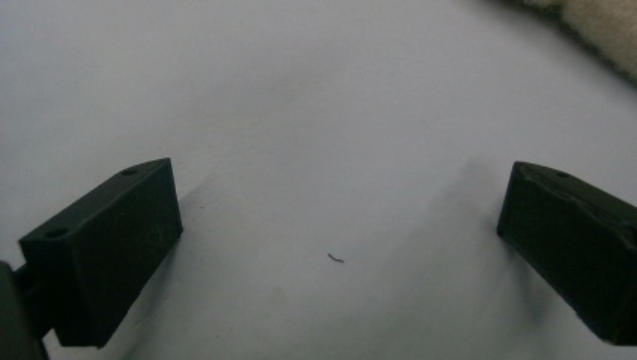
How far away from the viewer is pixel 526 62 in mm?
124

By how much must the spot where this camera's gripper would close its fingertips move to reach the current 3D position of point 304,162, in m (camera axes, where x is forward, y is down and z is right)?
(-0.004, -0.001, -0.009)

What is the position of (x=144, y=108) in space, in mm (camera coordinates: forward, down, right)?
(111, -24, -59)

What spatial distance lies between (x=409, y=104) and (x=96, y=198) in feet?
0.314

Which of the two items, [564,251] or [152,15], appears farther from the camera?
[152,15]

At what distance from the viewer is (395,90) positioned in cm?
11.6

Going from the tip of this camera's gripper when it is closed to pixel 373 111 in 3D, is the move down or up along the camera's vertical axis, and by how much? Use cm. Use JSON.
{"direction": "up", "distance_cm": 1.9}

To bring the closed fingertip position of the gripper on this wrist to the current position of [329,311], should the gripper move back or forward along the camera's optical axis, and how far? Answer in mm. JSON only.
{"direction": "back", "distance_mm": 21}

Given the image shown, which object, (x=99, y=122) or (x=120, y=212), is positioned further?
(x=99, y=122)

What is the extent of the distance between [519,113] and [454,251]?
0.058 m

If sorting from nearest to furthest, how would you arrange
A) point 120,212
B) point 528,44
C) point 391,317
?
1. point 120,212
2. point 391,317
3. point 528,44

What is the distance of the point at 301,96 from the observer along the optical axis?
0.114 meters

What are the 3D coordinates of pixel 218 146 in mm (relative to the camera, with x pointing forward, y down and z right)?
(105, -11, -32)

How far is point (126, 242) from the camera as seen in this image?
65mm

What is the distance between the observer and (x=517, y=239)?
8.0 cm

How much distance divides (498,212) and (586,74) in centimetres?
7.2

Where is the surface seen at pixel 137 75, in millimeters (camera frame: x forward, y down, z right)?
(116, -38, -65)

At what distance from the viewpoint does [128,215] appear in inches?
2.58

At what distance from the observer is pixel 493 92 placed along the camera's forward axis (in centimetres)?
11.8

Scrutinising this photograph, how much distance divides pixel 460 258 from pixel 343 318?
1.48 inches

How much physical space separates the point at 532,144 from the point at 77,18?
17.5 centimetres

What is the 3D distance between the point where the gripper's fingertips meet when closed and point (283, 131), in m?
0.020

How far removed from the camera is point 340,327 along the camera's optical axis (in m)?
0.085

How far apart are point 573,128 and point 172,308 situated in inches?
5.52

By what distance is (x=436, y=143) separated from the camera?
108mm

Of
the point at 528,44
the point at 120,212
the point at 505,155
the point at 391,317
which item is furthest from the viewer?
the point at 528,44
